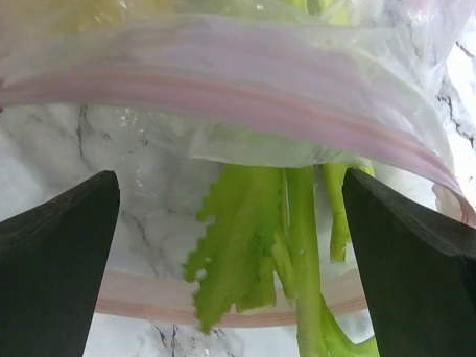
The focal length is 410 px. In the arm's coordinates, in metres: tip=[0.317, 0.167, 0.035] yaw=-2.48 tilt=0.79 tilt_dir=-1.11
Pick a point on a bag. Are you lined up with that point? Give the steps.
Bag: pixel (269, 19)
Spot straight below the gripper: (228, 178)
Gap right in the image ≈ 0.017 m
Gap up in the image ≈ 0.058 m
Image right, in the arm's axes = (cos(yaw), sin(yaw)) = (cos(-2.48), sin(-2.48)) = (-0.789, -0.614)
Image up, in the arm's axes = (-sin(yaw), cos(yaw)) = (0.614, -0.789)
Move = gap right × image right + gap up × image up = 0.017 × (-0.789, -0.614) + 0.058 × (0.614, -0.789) = (0.022, -0.056) m
Goal = tip + move = (0.317, 0.167) + (0.022, -0.056) = (0.339, 0.111) m
Length of the move = √(0.022² + (-0.056)²) = 0.060 m
Lined up (within 0.02 m)? 0.060 ≥ 0.02, so no
